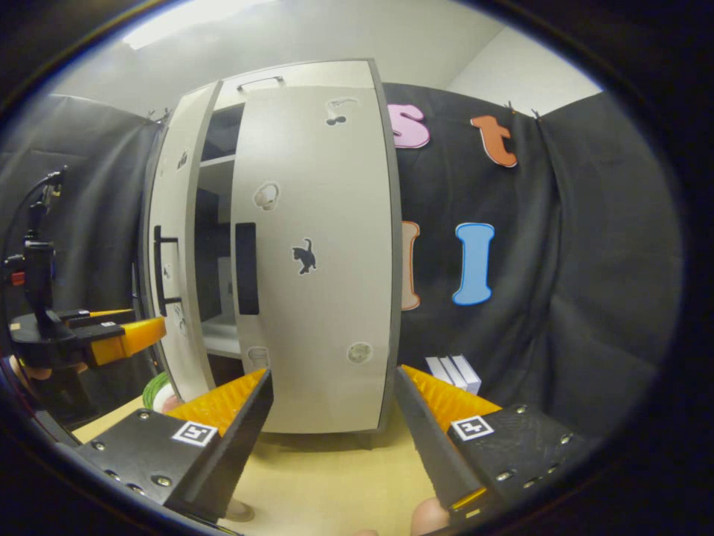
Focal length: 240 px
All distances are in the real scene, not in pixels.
Straight-line distance, the spot at pixel (285, 289) to the spot at pixel (349, 376): 8.2 inches.
The spot at pixel (376, 166) sits 14.3 inches from the camera.
The photo places the spot at pixel (246, 270) at a depth of 13.7 inches.
The photo places the spot at pixel (285, 289) at a depth of 14.2 inches.
The range from the camera to the spot at pixel (349, 376) is 15.2 inches.
Out of the spot at pixel (461, 406) and the spot at pixel (288, 286), the one further from the camera is the spot at pixel (288, 286).
